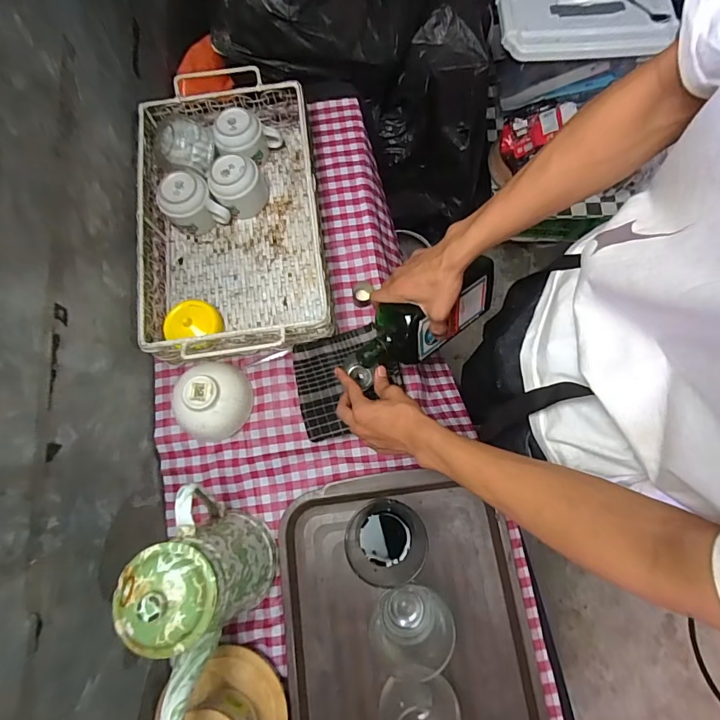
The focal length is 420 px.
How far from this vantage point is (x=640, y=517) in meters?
0.301

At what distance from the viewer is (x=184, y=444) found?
1.928 ft

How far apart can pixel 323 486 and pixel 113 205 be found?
18.89 inches

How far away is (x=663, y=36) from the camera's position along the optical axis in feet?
3.054

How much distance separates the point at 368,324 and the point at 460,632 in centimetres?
42.4

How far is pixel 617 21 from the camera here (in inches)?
37.82

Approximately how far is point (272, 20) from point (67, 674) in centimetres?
83.6

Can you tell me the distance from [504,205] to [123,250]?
495 mm

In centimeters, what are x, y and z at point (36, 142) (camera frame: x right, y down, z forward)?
(-33.9, -22.7, 44.0)

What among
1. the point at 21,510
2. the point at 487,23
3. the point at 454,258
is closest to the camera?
the point at 21,510

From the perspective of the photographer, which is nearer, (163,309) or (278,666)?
(278,666)

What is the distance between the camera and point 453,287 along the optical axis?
487mm

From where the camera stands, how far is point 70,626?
39.3 centimetres

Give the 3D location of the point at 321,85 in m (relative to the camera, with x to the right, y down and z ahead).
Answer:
(-0.069, -0.489, 0.749)

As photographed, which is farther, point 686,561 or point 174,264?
point 174,264

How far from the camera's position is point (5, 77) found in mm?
410

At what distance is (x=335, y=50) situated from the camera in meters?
0.683

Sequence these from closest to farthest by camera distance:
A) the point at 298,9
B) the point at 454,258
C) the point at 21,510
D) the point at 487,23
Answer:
the point at 21,510
the point at 454,258
the point at 298,9
the point at 487,23

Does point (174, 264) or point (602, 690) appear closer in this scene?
point (174, 264)

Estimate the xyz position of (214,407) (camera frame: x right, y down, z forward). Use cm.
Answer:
(-19.0, 6.2, 55.0)

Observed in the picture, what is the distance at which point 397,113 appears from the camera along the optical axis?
2.791 feet

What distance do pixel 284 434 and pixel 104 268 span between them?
316mm

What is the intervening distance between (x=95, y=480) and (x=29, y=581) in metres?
0.119
